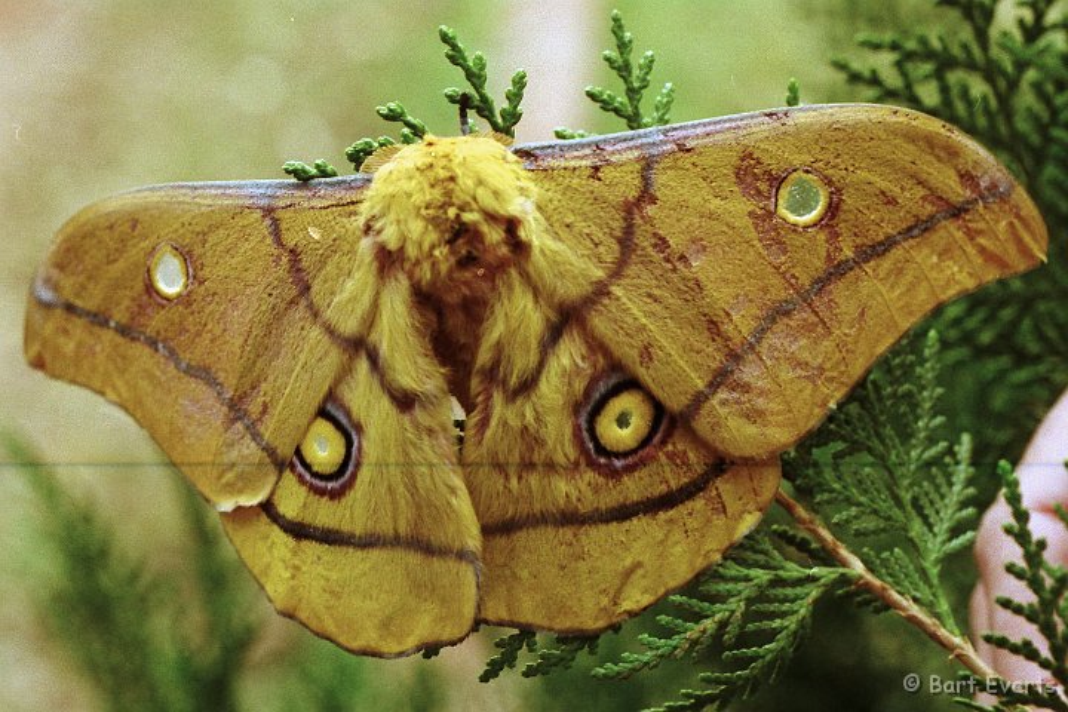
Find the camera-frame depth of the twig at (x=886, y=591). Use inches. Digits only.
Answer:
9.0
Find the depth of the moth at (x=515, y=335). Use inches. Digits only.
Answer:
8.4
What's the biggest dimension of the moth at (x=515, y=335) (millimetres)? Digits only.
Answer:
137
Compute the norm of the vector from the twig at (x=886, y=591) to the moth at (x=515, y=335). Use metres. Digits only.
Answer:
0.067
